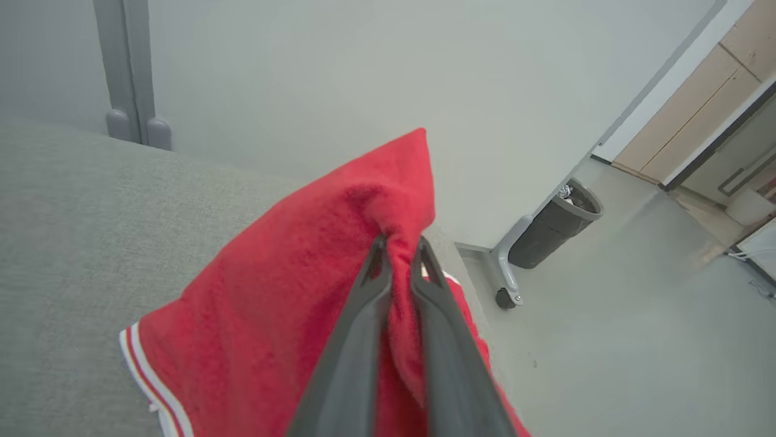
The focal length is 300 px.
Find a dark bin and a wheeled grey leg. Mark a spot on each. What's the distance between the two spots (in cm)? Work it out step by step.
Dark bin: at (561, 220), depth ≈ 100.7 cm
Wheeled grey leg: at (499, 252), depth ≈ 97.4 cm
Offset in the image plane ≈ 24.8 cm
Depth offset = 100.7 - 97.4 = 3.3 cm
Straight-line distance = sqrt(offset in the image plane^2 + depth offset^2) = sqrt(24.8^2 + 3.3^2) = 25.0 cm
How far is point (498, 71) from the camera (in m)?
0.604
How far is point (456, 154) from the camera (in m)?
0.724
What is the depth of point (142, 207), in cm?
26.1
